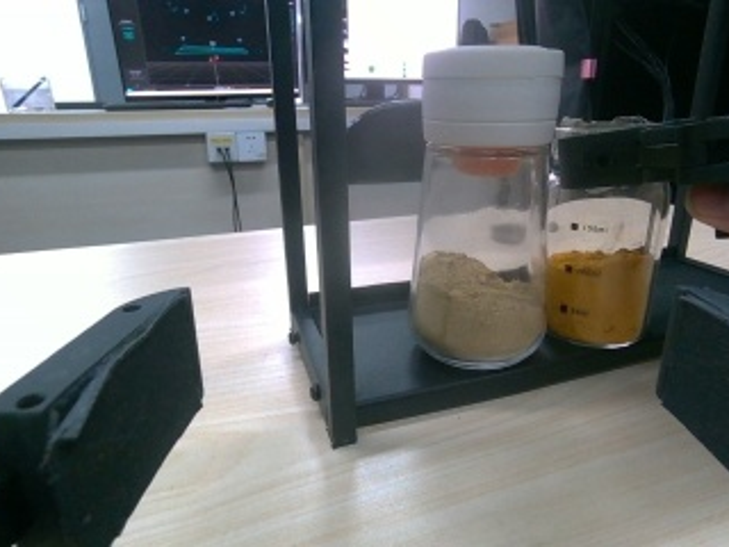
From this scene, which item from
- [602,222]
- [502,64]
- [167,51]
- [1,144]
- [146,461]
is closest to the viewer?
[146,461]

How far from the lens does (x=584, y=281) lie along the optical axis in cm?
24.1

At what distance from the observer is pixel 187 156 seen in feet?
4.762

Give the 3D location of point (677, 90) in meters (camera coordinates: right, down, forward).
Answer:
(0.899, -0.527, 1.387)

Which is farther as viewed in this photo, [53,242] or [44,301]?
[53,242]

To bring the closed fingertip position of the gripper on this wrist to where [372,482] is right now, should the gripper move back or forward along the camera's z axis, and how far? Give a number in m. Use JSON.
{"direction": "forward", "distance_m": 0.062}

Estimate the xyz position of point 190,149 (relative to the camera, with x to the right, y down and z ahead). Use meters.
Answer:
(-0.502, -0.359, 1.449)

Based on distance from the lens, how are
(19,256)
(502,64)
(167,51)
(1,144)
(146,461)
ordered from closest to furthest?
(146,461) < (502,64) < (19,256) < (1,144) < (167,51)

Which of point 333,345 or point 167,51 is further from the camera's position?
point 167,51

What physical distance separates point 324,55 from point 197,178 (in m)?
1.427

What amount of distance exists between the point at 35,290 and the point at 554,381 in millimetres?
364

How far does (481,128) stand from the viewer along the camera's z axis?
0.192m

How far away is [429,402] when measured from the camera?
0.217 metres

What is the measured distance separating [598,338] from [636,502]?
98 millimetres

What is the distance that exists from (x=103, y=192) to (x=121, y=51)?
21.22 inches

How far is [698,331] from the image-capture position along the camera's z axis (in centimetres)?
8.1

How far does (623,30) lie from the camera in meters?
1.418

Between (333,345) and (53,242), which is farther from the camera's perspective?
(53,242)

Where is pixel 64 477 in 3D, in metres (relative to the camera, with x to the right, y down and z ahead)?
(-0.035, 0.024, 0.058)

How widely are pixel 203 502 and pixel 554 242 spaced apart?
0.638ft

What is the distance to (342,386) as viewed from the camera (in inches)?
7.48

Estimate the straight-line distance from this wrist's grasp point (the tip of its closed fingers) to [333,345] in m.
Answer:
0.079

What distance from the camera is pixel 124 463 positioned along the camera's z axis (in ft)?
0.230

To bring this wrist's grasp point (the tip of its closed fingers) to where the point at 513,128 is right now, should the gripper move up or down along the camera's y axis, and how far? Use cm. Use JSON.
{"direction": "up", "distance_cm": 6.4}

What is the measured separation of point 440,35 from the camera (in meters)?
1.835

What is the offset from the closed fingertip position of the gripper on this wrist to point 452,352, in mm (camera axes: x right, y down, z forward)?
(27, 28, 114)

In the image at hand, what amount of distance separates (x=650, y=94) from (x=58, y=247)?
1.754 m
